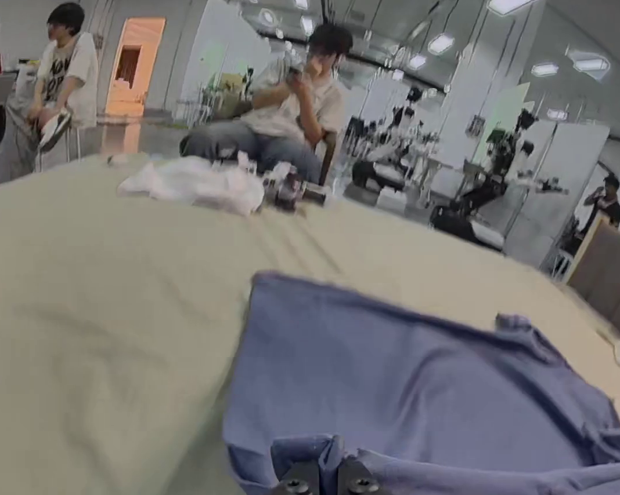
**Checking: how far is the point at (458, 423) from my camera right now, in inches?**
Roughly 12.0 in

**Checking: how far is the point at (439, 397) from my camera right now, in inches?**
Roughly 13.2 in

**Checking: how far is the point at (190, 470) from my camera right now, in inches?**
Roughly 7.6 in

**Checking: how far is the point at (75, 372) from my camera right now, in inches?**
Roughly 9.4 in

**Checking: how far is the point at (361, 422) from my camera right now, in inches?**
Roughly 10.9 in

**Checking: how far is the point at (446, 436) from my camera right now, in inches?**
Roughly 11.2 in

